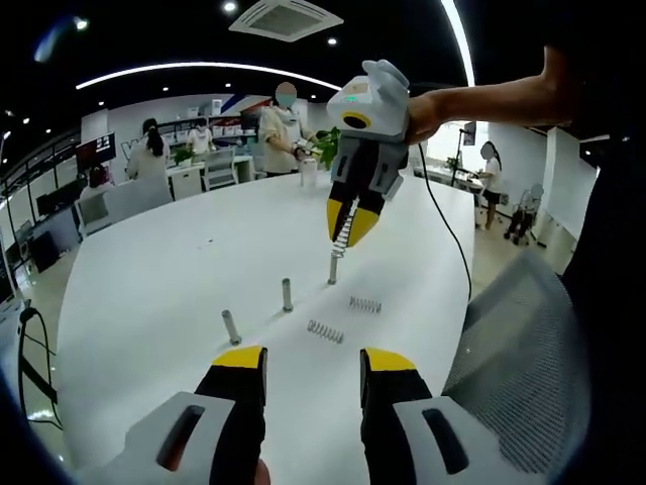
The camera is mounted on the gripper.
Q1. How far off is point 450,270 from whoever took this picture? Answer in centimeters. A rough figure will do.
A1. 44 cm

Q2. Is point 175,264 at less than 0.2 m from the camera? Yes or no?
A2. No

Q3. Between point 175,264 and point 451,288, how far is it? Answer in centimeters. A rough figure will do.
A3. 61 cm

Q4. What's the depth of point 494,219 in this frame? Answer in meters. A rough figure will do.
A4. 3.64 m

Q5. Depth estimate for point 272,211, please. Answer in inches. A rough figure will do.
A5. 29 in

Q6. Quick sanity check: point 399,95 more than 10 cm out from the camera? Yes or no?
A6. Yes

